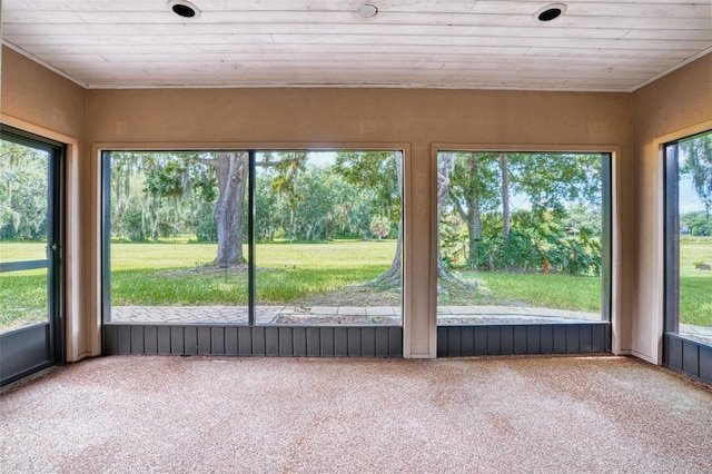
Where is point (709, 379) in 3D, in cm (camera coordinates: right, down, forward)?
(278, 113, 287)

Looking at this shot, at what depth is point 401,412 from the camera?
8.08ft

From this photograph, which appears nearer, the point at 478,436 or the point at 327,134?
the point at 478,436

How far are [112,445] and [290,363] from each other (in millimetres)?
1428

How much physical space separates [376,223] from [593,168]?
218 centimetres

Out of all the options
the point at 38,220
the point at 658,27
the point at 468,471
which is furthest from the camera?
the point at 38,220

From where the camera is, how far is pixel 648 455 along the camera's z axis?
204 centimetres

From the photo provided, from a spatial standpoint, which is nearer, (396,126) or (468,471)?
(468,471)

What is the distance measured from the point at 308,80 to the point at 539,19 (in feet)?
6.11

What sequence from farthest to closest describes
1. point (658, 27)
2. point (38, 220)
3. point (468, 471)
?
point (38, 220) → point (658, 27) → point (468, 471)

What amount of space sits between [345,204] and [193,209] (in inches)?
57.8

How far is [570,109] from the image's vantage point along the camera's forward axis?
11.3 ft

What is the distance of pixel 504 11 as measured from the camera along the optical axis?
2.36 meters

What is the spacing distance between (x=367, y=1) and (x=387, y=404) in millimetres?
2661

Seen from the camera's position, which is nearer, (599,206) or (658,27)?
(658,27)

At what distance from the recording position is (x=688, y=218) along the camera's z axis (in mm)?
3111

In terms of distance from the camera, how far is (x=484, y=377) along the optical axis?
9.79 feet

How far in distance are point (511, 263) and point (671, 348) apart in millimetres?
1475

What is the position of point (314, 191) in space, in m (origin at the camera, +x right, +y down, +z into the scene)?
(-0.40, -0.43, 3.51)

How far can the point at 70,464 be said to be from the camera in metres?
1.96

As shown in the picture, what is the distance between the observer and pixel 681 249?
10.4 ft

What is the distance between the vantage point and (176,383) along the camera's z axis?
287cm

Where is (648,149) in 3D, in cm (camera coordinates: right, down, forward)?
(266, -79, 331)
